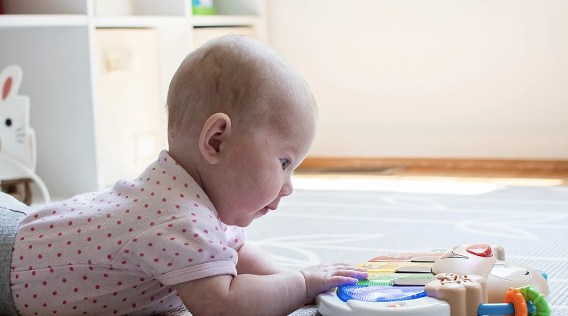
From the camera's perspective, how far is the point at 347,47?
2.12 metres

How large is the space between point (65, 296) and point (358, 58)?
1.46m

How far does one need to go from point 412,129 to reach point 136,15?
79 cm

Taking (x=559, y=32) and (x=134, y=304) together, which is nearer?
(x=134, y=304)

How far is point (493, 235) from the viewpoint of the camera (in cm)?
118

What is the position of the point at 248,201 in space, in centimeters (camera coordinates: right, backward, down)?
(-4, -79, 5)

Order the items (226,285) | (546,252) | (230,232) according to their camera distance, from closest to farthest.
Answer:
1. (226,285)
2. (230,232)
3. (546,252)

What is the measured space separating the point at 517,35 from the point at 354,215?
83 centimetres

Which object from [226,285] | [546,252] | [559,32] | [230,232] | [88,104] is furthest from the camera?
[559,32]

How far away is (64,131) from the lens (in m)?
1.61

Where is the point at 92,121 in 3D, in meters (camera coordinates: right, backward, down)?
(-0.39, -1.56, -0.08)

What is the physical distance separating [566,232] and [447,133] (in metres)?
0.87

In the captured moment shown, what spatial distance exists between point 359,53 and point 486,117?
0.38 metres

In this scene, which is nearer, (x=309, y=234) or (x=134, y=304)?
(x=134, y=304)

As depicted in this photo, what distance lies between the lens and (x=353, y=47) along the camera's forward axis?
2114 mm

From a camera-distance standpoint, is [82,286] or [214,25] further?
[214,25]

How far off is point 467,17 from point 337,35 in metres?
0.36

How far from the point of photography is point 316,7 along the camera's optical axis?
2.15 meters

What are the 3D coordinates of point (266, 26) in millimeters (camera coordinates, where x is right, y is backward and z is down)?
(-51, -2186, -374)

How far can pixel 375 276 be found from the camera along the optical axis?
813 millimetres

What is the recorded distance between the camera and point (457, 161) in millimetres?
2009

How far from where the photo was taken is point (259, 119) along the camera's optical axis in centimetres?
77

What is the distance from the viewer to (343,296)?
75 cm
